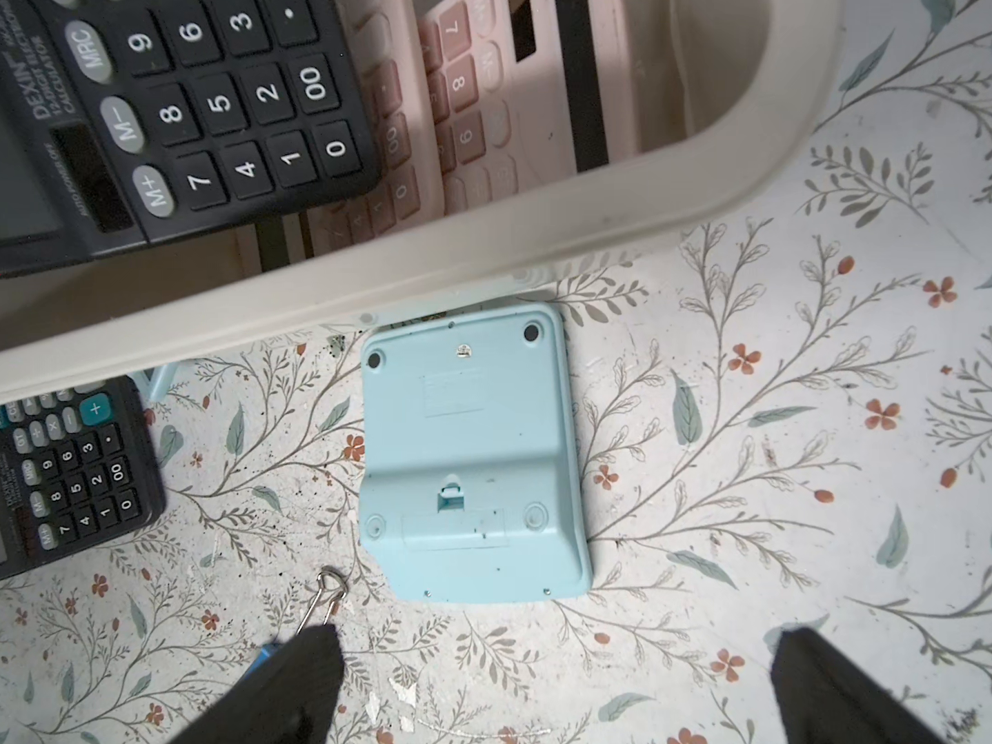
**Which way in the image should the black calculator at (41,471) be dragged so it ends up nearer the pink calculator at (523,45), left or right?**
Right

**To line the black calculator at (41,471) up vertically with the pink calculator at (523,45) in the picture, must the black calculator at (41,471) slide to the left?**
No

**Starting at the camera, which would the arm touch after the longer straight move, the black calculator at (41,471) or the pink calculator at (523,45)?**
The black calculator

